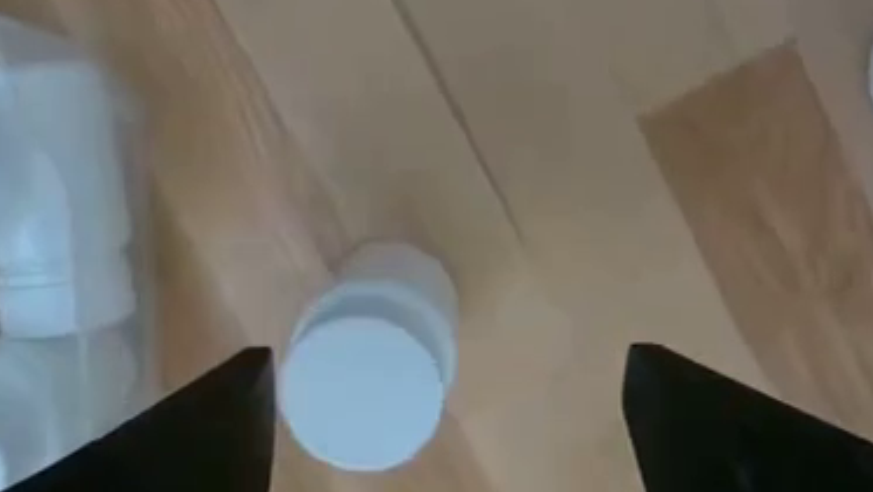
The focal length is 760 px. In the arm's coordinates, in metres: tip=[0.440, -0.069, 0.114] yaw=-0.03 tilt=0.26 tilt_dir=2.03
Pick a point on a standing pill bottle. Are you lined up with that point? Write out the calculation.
Standing pill bottle: pixel (366, 378)
Where the gripper would land: (474, 265)
Error right in the image: about -0.022 m
Error up in the image: about -0.015 m
Image right, in the arm's axes = (cos(yaw), sin(yaw)) = (cos(-0.03), sin(-0.03)) = (1.000, -0.030)
Image up, in the arm's axes = (-sin(yaw), cos(yaw)) = (0.030, 1.000)
Move = error right * image right + error up * image up = -0.022 * (1.000, -0.030) + (-0.015) * (0.030, 1.000) = (-0.022, -0.014) m
Goal = tip + move = (0.440, -0.069) + (-0.022, -0.014) = (0.418, -0.083) m
Length of the move = sqrt((-0.022)^2 + (-0.014)^2) = 0.026 m
Lined up (within 0.02 m)? 0.026 >= 0.02, so no
